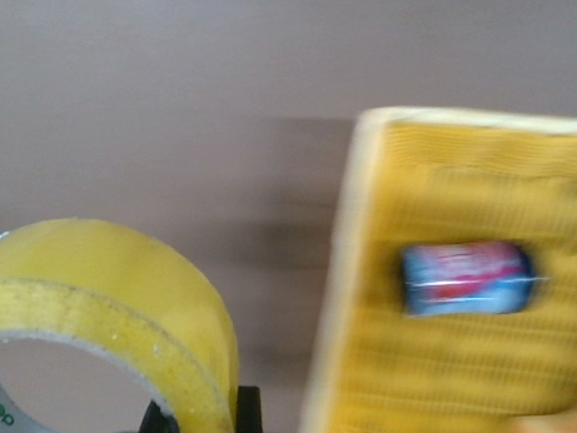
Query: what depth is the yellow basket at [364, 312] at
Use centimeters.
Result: around 34.8 centimeters
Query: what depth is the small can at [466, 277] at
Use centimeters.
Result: around 29.5 centimeters
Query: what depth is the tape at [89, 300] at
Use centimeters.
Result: around 10.9 centimeters
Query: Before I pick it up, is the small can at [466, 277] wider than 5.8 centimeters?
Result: no
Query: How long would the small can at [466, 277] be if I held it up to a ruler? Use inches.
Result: around 3.1 inches
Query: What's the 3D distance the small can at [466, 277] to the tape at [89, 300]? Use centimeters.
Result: around 25.3 centimeters
